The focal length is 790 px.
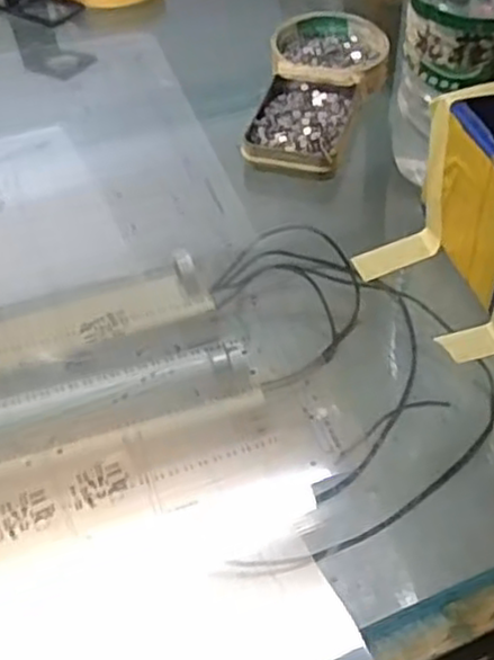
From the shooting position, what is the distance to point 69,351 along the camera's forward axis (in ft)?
1.346

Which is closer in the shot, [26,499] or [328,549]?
[26,499]

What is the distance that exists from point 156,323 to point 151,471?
0.092 m

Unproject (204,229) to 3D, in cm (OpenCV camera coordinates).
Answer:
(-2.3, -5.7, 47.4)

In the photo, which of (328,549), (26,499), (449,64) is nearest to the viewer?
(26,499)

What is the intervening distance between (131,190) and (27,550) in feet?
0.780

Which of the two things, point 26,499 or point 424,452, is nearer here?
point 26,499

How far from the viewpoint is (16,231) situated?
472 mm

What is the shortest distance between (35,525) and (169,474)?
0.191ft

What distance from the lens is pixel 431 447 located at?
55.6 cm

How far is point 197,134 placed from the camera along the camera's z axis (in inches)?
21.31

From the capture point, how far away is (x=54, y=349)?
412 mm

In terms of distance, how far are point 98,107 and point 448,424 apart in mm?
330

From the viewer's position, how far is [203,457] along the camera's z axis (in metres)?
0.360

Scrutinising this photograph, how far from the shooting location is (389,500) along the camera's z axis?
0.530m

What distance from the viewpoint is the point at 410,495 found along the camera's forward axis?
533mm

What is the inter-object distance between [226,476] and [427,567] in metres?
0.214

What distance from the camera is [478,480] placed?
21.08 inches

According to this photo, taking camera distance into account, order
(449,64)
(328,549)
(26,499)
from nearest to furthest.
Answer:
(26,499) → (449,64) → (328,549)

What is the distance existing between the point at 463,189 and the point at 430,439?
0.218 metres

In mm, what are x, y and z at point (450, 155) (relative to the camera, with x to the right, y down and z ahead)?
(108, -90, 411)

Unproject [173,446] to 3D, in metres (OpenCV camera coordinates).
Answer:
(-0.032, 0.054, 0.366)
